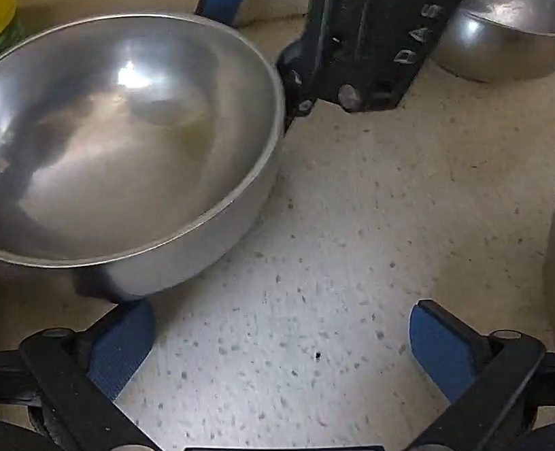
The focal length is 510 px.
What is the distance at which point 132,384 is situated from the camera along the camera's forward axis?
14.5cm

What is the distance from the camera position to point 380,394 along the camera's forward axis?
0.147 metres

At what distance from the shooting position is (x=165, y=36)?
16.9cm

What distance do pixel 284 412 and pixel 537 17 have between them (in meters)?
0.243

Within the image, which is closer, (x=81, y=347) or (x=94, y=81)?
(x=81, y=347)

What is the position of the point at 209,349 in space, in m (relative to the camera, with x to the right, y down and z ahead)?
(-0.021, 0.039, 0.154)

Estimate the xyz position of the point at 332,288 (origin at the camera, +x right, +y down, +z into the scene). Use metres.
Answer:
(0.018, 0.021, 0.169)

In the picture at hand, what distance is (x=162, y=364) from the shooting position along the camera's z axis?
15.0 cm

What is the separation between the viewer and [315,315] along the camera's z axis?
163mm

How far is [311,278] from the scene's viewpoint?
0.171 meters

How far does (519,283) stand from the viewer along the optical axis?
0.563 feet

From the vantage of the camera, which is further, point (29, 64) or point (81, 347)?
point (29, 64)

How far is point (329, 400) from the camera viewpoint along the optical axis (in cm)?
14.6

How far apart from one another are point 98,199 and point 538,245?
0.538 ft

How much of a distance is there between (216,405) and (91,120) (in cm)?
10.8

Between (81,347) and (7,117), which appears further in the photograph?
(7,117)

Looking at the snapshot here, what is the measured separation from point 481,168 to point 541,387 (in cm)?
14.0

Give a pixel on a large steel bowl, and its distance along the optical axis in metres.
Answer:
[103,145], 0.173 metres
